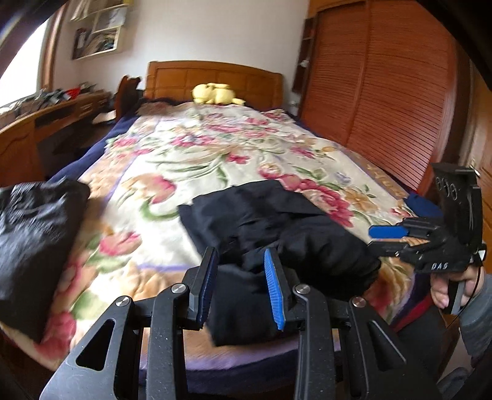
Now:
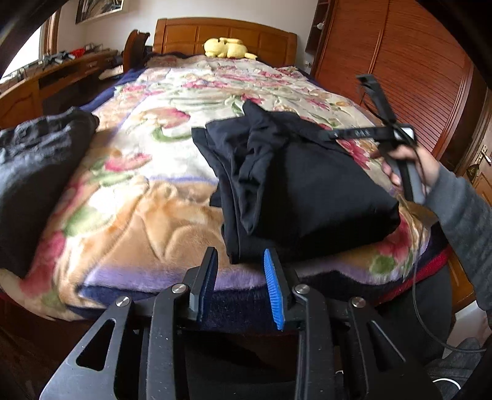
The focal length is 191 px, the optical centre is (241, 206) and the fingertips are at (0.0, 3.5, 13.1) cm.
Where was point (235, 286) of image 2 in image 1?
[215, 368]
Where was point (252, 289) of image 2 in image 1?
[229, 368]
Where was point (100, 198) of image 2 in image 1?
[99, 285]
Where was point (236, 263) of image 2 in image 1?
[219, 345]
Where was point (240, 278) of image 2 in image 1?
[219, 361]
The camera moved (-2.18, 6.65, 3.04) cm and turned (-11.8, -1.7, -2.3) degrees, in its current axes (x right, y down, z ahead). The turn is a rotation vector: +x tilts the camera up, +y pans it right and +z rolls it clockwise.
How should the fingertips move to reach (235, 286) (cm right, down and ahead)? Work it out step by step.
In image 1: (215, 368)
Lens distortion: too large to triangulate
Depth ~ 13.9 cm
Right of the camera ~ -0.5 cm
Down from the camera ~ 6.2 cm
Offset = (right, down, depth) - fingertips = (-0.5, 6.2, 13.9) - (0.0, 3.5, 13.1) = (-0.5, 2.7, 0.8) cm
Is that point where the fingertips would close? no
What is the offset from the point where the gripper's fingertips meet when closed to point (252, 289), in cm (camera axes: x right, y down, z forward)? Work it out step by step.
In image 1: (229, 368)
Lens distortion: too large to triangulate
Depth ~ 14.1 cm
Right of the camera ~ 0.9 cm
Down from the camera ~ 6.6 cm
Offset = (right, down, depth) - fingertips = (0.9, 6.6, 14.1) - (0.0, 3.5, 13.1) = (0.9, 3.1, 1.0) cm
Is that point where the fingertips would close? no
